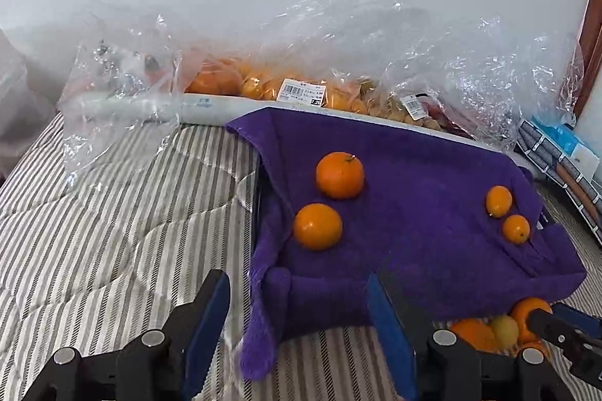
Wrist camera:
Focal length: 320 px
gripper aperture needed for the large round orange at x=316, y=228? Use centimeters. 3.5
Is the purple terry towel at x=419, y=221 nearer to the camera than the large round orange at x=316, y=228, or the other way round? large round orange
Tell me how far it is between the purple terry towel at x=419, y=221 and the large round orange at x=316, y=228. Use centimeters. 11.4
